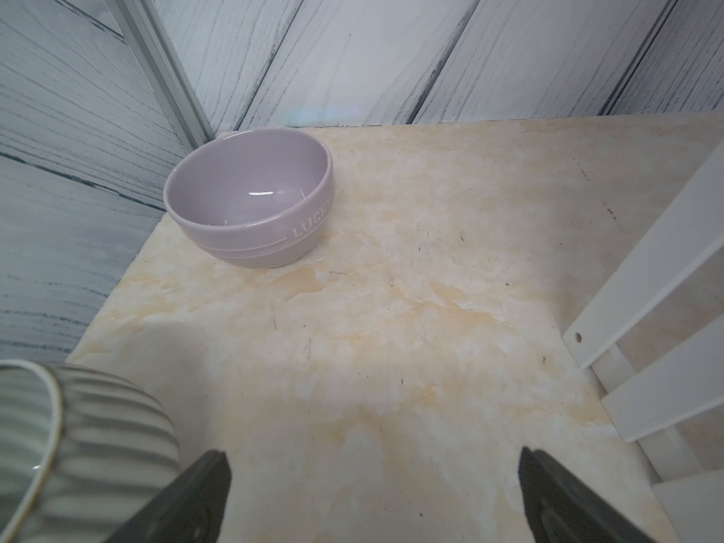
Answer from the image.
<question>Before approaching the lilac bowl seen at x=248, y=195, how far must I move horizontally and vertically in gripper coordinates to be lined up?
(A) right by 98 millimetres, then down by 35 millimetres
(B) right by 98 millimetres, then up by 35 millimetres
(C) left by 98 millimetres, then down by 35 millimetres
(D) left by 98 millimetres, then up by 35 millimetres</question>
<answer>(D) left by 98 millimetres, then up by 35 millimetres</answer>
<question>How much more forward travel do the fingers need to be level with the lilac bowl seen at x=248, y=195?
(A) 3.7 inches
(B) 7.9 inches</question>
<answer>(B) 7.9 inches</answer>
